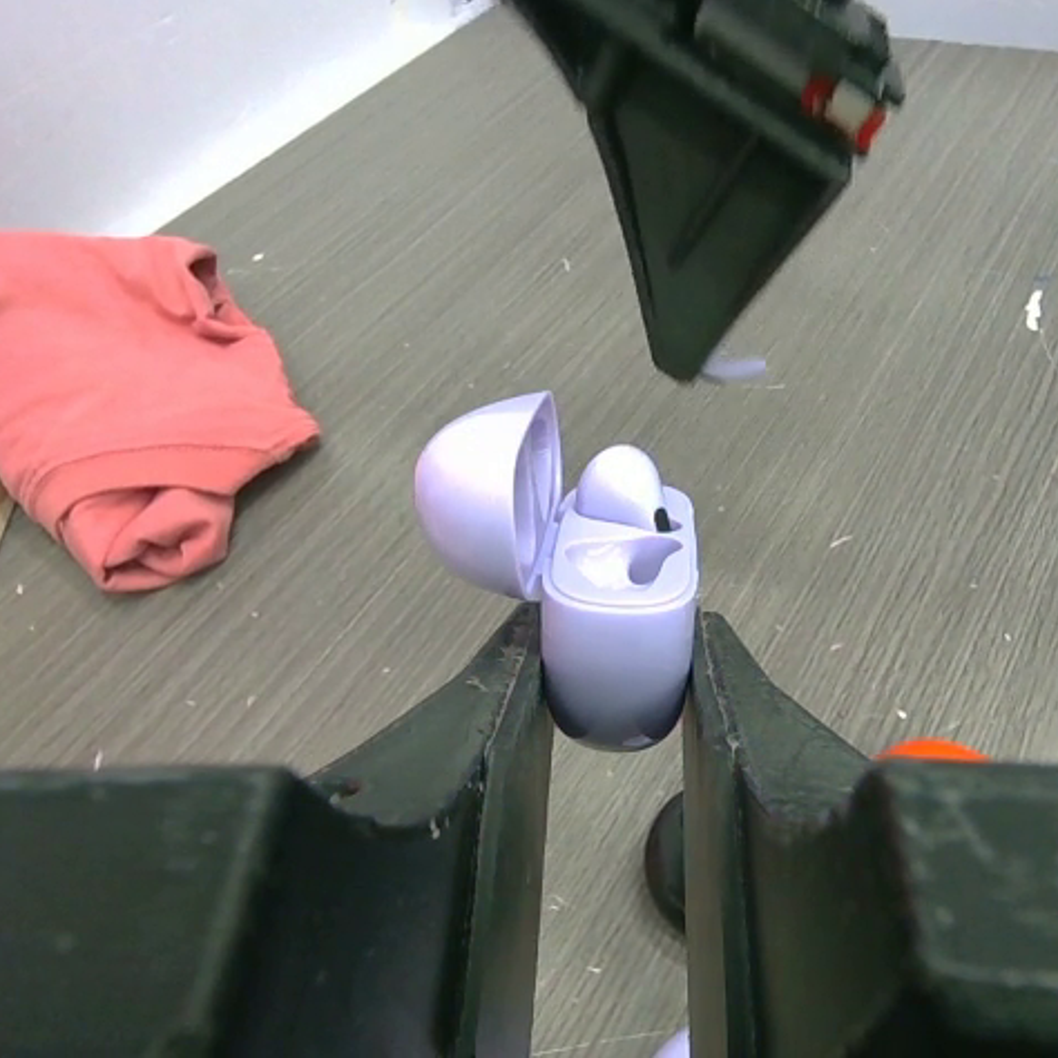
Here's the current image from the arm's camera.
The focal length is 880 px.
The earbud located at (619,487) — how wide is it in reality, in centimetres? Around 1.2 centimetres, I'd say.
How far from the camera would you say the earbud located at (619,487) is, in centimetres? Its depth is about 12.8 centimetres.
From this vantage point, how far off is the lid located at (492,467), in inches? Estimated at 4.3 inches.
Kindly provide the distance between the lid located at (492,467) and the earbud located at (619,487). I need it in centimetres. Estimated: 2.4 centimetres.
